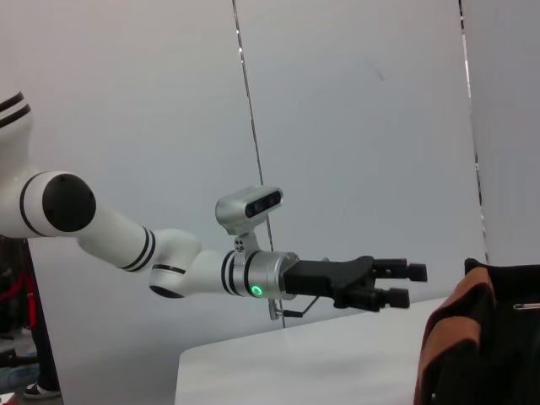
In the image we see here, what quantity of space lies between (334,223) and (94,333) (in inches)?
18.03

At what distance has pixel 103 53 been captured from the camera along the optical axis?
0.83 meters

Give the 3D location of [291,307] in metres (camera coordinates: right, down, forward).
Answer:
(0.028, 0.187, 0.920)

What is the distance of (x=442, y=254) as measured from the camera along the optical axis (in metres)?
0.96

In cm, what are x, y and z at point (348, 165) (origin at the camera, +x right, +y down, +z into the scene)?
(13.1, -6.8, 91.7)

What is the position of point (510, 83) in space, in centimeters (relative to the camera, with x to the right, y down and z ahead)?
(38.3, -19.5, 84.0)

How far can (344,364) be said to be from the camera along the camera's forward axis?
2.407 ft

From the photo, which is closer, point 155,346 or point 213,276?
point 213,276

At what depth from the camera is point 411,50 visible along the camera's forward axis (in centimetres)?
91.4

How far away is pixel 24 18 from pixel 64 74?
102mm

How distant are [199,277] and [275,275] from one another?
108mm

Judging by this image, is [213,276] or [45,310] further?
[45,310]

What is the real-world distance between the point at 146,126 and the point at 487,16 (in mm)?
601

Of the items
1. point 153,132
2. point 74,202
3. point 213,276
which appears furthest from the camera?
point 153,132

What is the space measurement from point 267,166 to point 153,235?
29.6 cm

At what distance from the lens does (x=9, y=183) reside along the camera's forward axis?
1.740ft

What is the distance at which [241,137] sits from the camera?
88.1cm

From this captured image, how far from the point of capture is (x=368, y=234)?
936 millimetres

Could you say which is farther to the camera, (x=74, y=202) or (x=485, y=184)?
(x=485, y=184)

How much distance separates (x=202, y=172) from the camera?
87.7 centimetres

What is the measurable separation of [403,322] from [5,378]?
7.061 feet

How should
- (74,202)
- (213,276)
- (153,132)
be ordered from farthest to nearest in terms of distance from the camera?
1. (153,132)
2. (213,276)
3. (74,202)

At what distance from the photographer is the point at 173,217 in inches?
34.55
